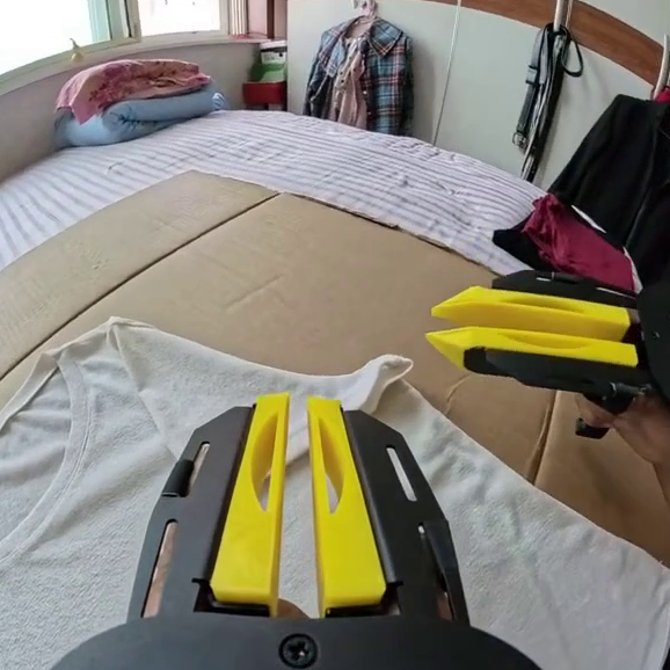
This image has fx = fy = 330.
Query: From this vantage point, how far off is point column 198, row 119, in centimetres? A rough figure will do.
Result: The depth is 156 centimetres.
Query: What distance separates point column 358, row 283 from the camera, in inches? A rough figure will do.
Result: I'd say 21 inches.
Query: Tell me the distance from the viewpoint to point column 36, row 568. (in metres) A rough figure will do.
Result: 0.17 metres, roughly.
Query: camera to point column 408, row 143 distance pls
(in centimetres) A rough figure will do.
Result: 135 centimetres, roughly.
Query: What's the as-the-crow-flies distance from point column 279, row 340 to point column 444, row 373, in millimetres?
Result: 218 millimetres
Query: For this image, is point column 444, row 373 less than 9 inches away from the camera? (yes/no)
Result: No.
